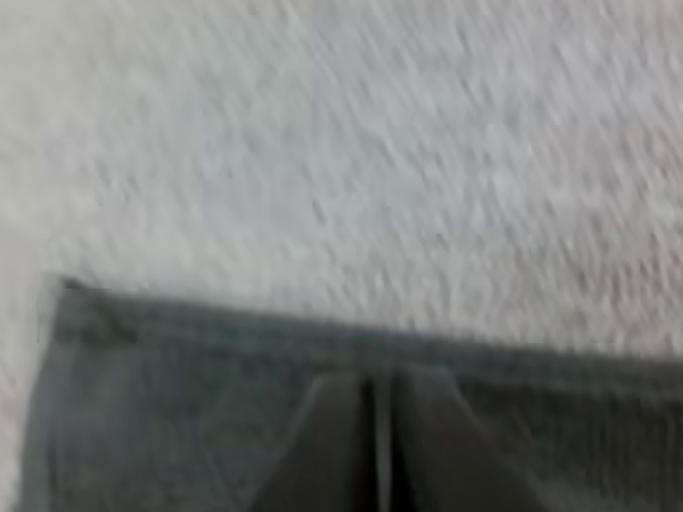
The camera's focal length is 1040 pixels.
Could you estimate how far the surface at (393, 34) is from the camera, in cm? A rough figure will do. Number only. 19
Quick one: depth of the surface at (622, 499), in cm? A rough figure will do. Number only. 18
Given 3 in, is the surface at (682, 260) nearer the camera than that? no
